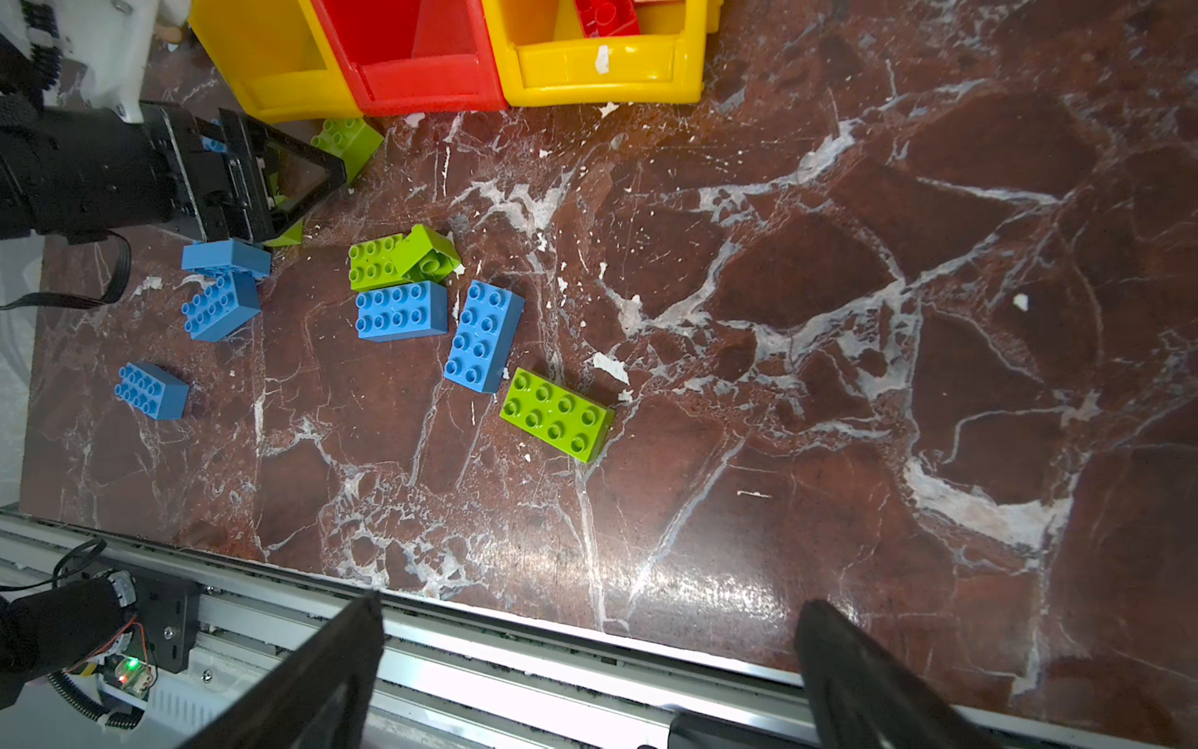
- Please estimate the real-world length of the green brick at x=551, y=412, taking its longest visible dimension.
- 0.066 m
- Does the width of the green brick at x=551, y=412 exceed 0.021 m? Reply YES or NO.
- YES
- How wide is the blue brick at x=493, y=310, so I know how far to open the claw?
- 0.037 m
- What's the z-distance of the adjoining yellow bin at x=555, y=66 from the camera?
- 0.242 m
